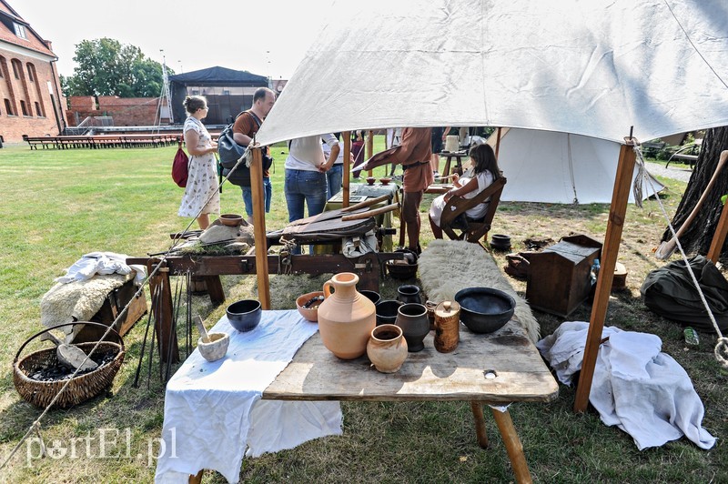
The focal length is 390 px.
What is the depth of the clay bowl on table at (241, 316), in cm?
189.1
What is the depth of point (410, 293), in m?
1.894
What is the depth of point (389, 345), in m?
1.494
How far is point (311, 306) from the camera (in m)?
1.951
